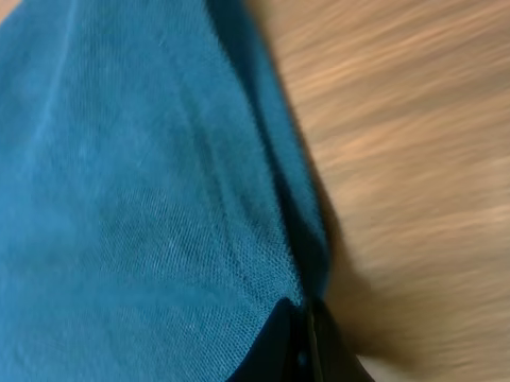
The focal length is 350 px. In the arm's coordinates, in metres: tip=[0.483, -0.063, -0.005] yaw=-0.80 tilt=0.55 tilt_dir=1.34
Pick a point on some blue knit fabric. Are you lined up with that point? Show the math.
Blue knit fabric: at (143, 229)
Going straight down, the gripper lands at: (304, 310)
Gap right in the image ≈ -0.058 m
Gap up in the image ≈ 0.022 m
Image right, in the arm's axes = (cos(yaw), sin(yaw)) = (cos(-0.80), sin(-0.80)) = (0.697, -0.717)
Image up, in the arm's axes = (-sin(yaw), cos(yaw)) = (0.717, 0.697)
Move = gap right × image right + gap up × image up = -0.058 × (0.697, -0.717) + 0.022 × (0.717, 0.697) = (-0.025, 0.057) m
New position = tip + move = (0.483, -0.063) + (-0.025, 0.057) = (0.458, -0.006) m
Distance to move = √((-0.025)² + 0.057²) = 0.062 m
Lined up (within 0.02 m)? 0.062 ≥ 0.02, so no
